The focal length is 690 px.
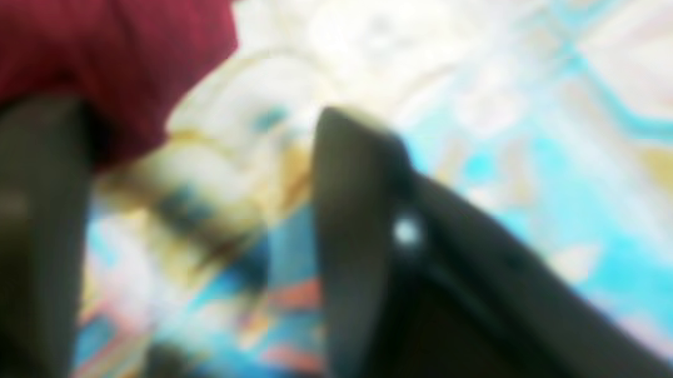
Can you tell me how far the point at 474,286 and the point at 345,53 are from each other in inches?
3.06

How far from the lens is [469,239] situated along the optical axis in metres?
0.084

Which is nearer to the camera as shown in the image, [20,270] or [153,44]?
[20,270]

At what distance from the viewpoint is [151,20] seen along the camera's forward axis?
0.128 m

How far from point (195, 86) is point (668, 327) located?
0.339 ft

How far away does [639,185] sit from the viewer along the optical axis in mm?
148

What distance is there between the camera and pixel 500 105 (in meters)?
0.146

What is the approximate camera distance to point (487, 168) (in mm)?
146

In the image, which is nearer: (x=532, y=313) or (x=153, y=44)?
(x=532, y=313)

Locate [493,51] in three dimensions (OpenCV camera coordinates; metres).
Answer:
(0.030, -0.027, 0.146)

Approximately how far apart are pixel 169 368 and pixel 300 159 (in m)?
0.053

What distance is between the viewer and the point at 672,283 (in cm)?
14.8

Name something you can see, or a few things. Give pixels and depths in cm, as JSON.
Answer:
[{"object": "cloth", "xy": [150, 15], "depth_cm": 12.7}]

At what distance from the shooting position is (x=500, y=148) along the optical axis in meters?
0.146

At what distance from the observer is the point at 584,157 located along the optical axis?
0.147m

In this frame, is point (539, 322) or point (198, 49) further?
point (198, 49)

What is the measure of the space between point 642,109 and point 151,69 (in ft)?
0.312

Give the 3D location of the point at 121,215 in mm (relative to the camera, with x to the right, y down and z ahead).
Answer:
(-46, 6, 141)
